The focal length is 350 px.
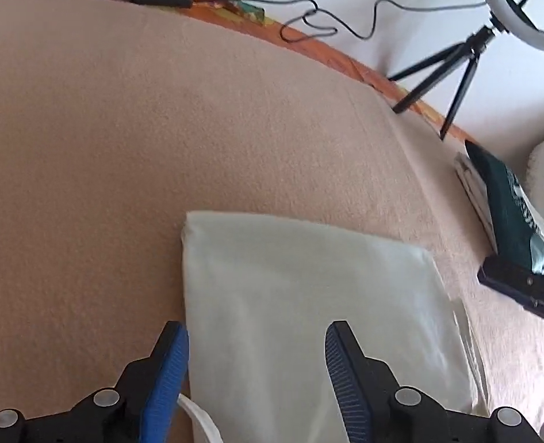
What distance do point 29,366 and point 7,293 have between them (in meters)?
0.034

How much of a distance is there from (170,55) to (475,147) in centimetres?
42.0

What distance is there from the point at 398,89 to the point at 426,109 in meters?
0.079

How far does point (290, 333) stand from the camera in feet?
0.576

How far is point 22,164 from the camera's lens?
0.156m

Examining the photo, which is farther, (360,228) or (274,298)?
(360,228)

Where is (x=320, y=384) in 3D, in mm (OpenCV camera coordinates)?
(25, 83, 166)

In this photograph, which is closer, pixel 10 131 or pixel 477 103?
pixel 10 131

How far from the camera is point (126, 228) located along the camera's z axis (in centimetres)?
17.0

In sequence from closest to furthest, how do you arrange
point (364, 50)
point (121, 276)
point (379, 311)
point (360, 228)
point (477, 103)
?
1. point (121, 276)
2. point (379, 311)
3. point (360, 228)
4. point (364, 50)
5. point (477, 103)

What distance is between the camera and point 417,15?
0.458 metres

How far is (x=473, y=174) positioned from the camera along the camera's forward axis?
44.7 cm

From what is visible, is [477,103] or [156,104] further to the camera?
[477,103]

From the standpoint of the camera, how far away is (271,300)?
181 mm

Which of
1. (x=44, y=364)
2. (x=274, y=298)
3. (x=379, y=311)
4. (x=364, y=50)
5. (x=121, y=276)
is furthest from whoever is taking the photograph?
(x=364, y=50)

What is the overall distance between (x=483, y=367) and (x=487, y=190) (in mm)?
255

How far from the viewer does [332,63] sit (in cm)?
45.6

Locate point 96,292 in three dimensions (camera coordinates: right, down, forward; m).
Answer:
(-0.080, 0.032, 0.145)

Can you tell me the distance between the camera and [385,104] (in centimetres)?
46.3

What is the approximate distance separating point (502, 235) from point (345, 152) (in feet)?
0.824

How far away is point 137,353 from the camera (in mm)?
140

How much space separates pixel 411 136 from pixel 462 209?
4.67 inches

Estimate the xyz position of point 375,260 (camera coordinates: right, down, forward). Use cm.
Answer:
(7.3, 2.6, 23.9)
